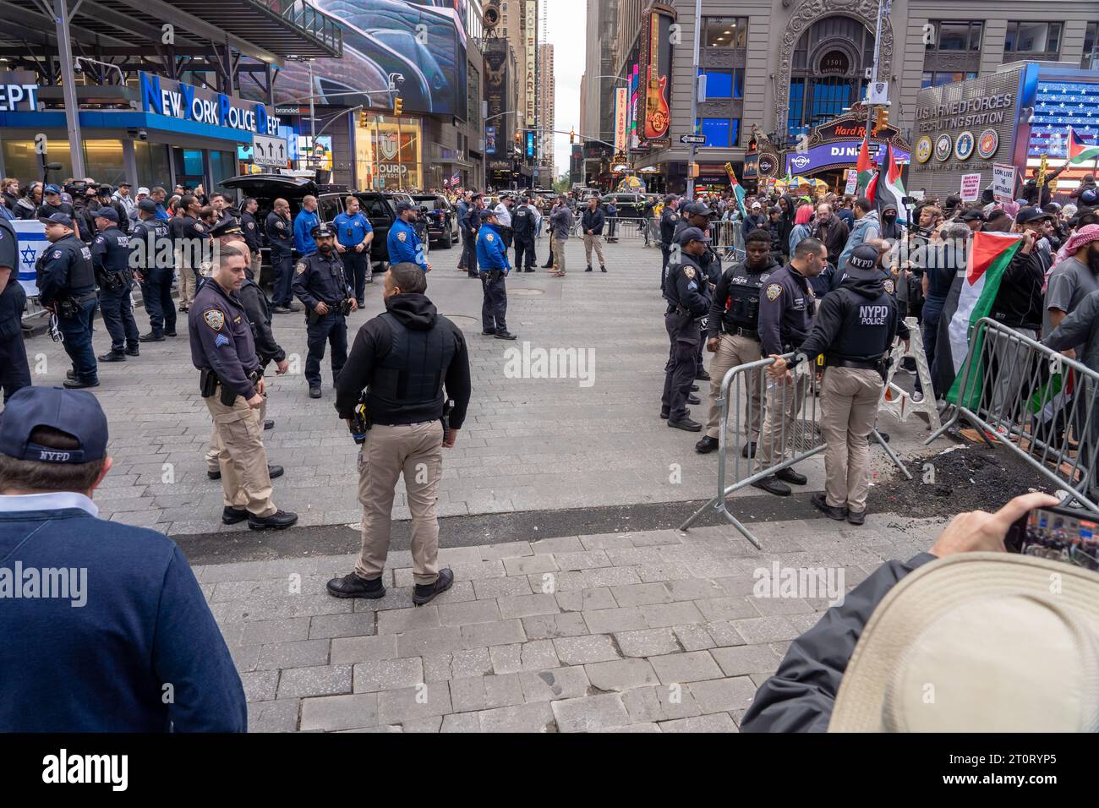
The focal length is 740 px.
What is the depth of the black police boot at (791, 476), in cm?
694.5
